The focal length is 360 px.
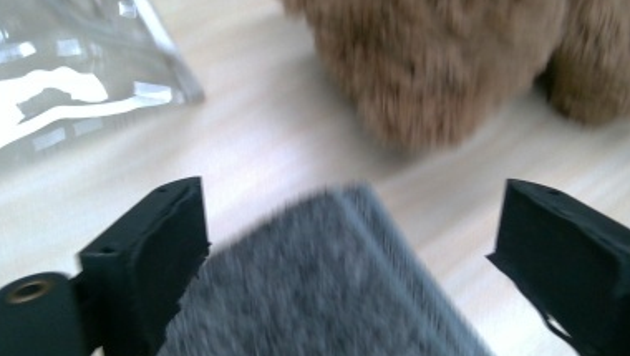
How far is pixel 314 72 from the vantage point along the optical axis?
0.246 meters

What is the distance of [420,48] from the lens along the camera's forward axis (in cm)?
16.7

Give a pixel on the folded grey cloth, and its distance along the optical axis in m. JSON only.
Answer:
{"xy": [334, 303], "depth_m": 0.163}

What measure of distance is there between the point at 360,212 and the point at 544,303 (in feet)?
0.348

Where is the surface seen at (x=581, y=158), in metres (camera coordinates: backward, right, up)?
(-0.223, 0.168, 0.013)

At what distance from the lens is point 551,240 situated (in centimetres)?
7.7

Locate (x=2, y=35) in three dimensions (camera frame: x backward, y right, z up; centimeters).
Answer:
(-24.7, -21.2, 9.7)

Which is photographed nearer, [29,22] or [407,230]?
[407,230]

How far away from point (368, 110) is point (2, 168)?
0.689ft

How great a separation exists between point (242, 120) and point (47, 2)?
0.581ft

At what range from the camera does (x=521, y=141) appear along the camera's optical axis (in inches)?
8.93

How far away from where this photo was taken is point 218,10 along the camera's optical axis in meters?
0.270

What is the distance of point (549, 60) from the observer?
224mm

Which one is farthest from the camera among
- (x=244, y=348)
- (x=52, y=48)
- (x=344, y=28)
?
(x=52, y=48)

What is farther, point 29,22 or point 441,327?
point 29,22

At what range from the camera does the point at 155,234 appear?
72 millimetres

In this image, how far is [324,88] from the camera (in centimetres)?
24.0

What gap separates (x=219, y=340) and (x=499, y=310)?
0.453 feet
